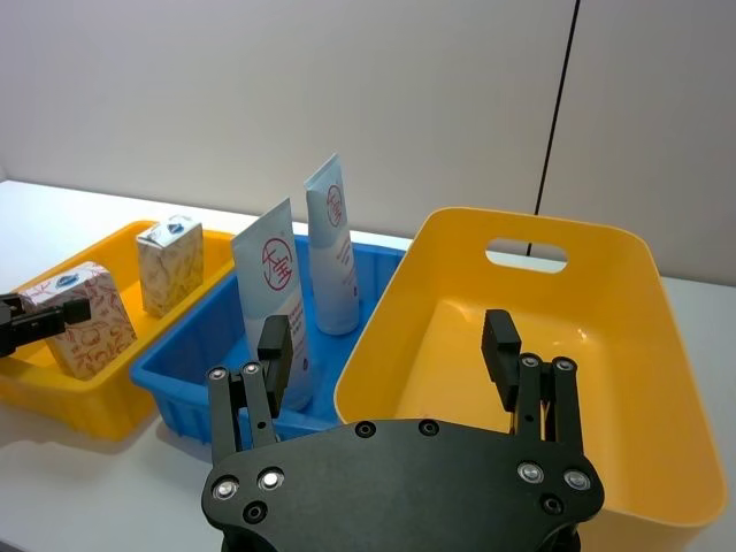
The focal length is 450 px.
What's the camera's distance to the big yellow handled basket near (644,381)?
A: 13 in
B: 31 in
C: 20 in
A
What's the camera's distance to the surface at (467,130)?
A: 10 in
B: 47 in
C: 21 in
C
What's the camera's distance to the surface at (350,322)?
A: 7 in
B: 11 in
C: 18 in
C
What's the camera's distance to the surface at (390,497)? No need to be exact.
4 in
